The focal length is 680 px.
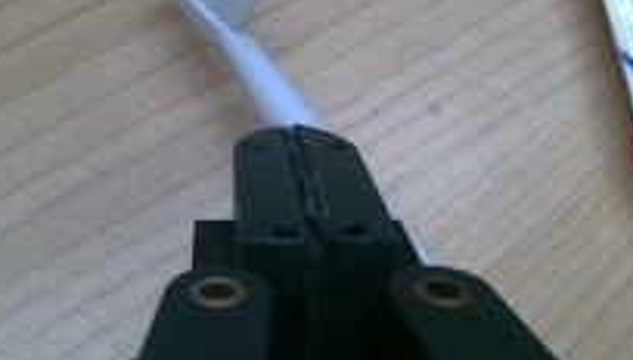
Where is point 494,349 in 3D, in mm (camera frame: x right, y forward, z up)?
(16, 67, -16)

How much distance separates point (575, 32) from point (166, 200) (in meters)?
0.094

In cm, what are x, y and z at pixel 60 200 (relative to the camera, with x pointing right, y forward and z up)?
(-4.7, 11.9, -0.4)

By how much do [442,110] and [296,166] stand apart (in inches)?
2.15

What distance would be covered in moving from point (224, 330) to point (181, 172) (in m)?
0.063

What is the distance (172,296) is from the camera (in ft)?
0.230

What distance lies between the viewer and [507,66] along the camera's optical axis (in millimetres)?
145

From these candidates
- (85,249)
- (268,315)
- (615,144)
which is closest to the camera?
(268,315)

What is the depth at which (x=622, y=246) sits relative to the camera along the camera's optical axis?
134 mm

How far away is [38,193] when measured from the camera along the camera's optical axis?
0.388ft

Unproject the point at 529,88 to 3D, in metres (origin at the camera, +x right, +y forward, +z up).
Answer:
(0.042, 0.144, 0.019)

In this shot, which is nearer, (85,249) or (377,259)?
(377,259)

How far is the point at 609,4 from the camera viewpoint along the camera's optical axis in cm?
14.5

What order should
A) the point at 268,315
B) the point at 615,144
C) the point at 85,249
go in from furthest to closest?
the point at 615,144 → the point at 85,249 → the point at 268,315

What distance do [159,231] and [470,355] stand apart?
69mm

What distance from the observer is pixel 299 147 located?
0.097 metres

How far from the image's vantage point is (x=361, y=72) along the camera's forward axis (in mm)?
139

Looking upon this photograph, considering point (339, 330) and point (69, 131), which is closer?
point (339, 330)

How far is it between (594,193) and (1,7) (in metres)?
0.124

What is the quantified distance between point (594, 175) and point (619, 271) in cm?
1.9

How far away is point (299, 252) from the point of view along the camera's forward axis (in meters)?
0.078

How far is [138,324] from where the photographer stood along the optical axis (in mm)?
113
